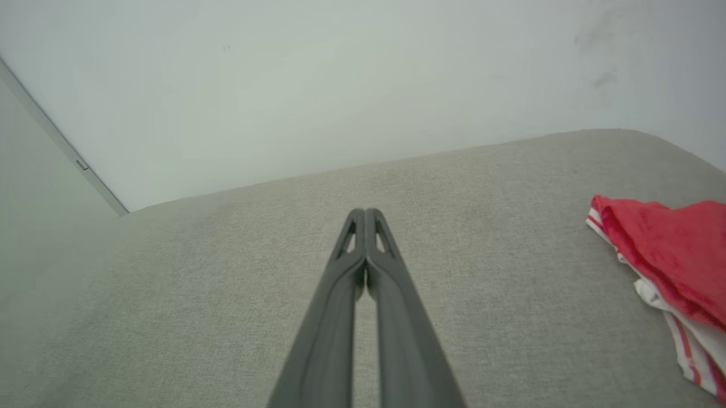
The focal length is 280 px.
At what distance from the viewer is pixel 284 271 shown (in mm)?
311

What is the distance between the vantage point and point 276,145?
2.403 feet

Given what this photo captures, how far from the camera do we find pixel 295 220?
39.1 centimetres

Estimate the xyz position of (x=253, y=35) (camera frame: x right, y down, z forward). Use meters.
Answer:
(-0.232, -0.355, 0.594)

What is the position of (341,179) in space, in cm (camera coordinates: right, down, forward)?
(-3.3, -3.5, 47.8)

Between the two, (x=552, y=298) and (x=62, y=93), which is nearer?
(x=552, y=298)

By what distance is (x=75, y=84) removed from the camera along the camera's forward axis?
721mm

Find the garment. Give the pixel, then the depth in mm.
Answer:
(669,249), 194 mm

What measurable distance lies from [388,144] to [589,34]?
444mm

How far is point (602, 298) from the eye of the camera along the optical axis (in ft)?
0.67

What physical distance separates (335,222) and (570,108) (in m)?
0.57

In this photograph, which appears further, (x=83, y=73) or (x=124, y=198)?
(x=124, y=198)

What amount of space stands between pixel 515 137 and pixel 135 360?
0.75 metres

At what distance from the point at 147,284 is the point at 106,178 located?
819 millimetres

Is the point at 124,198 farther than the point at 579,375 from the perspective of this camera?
Yes

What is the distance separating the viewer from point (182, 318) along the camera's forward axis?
11.58 inches

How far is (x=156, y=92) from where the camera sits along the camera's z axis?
27.57 inches

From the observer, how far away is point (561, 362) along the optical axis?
18.0cm
